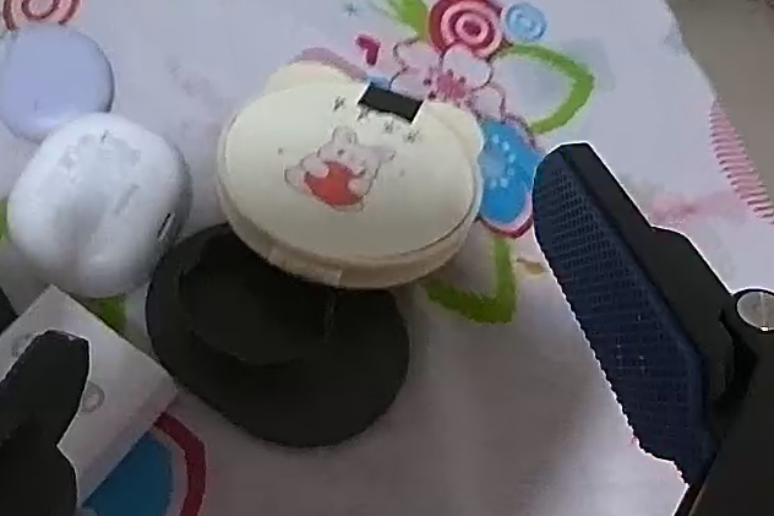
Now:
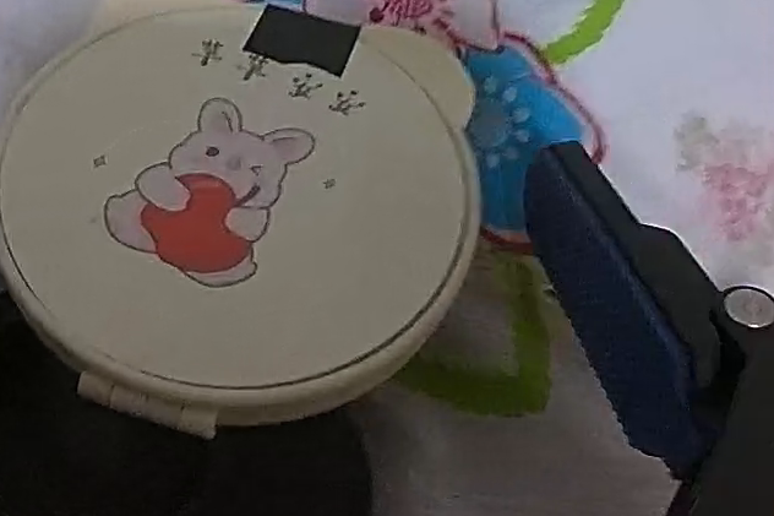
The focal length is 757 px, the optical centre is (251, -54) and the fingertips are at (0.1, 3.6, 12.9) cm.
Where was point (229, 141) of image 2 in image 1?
[350, 147]
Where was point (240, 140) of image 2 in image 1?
[355, 148]
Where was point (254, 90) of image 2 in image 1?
[363, 124]
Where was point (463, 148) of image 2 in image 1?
[475, 170]
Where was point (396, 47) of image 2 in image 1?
[443, 112]
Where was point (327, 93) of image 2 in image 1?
[403, 131]
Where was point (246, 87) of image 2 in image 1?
[359, 123]
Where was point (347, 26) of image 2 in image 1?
[415, 99]
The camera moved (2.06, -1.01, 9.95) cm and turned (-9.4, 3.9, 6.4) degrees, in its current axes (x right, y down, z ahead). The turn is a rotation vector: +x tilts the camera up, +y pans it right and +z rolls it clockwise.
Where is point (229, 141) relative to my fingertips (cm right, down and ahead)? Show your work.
Same point in image 1: (350, 147)
Lens distortion: small
Without the rotation = (350, 147) rotated by (9.4, -3.9, -6.4) degrees = (310, 9)
Parallax in y = 9 - 141 = -132 px
Pixels from centre = 9 - (-54) = 63 px
Depth = (focal length * move down - pixels from centre * move ahead) / parallax = (757 * (-1.01) - 63 * 9.95) / (-132) = (-764.57 - 626.85) / (-132) = -1391.42 / (-132) = 10.5 cm
Right of the camera = (x - centre x) * depth / focal length = (229 - 251) * 10.5 / 757 = -0.3 cm
Down from the camera = (y - centre y) * depth / focal length = (141 - (-54)) * 10.5 / 757 = 2.7 cm
Offset = (right, down, depth) - fingertips = (-0.3, 2.7, 10.5) - (0.1, 3.6, 12.9) = (-0.4, -0.9, -2.4) cm
Between the fingers? maybe
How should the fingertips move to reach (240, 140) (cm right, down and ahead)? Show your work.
Same point in image 1: (355, 148)
Lens distortion: small
Without the rotation = (355, 148) rotated by (9.4, -3.9, -6.4) degrees = (315, 9)
Parallax in y = 9 - 140 = -131 px
Pixels from centre = 9 - (-54) = 63 px
Depth = (focal length * move down - pixels from centre * move ahead) / parallax = (757 * (-1.01) - 63 * 9.95) / (-131) = (-764.57 - 626.85) / (-131) = -1391.42 / (-131) = 10.6 cm
Right of the camera = (x - centre x) * depth / focal length = (240 - 251) * 10.6 / 757 = -0.2 cm
Down from the camera = (y - centre y) * depth / focal length = (140 - (-54)) * 10.6 / 757 = 2.7 cm
Offset = (right, down, depth) - fingertips = (-0.2, 2.7, 10.6) - (0.1, 3.6, 12.9) = (-0.3, -0.9, -2.3) cm
Between the fingers? maybe
